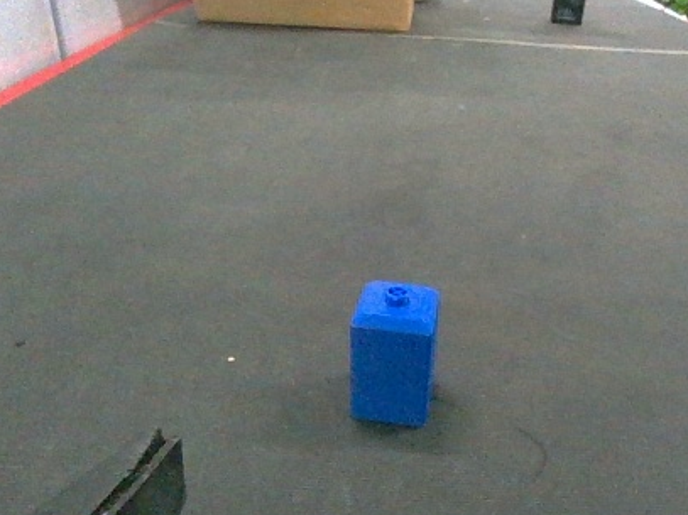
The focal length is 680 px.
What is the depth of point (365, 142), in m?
0.838
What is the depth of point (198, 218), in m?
0.637
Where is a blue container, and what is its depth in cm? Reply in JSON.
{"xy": [393, 325], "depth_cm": 37.1}
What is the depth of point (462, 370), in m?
0.450
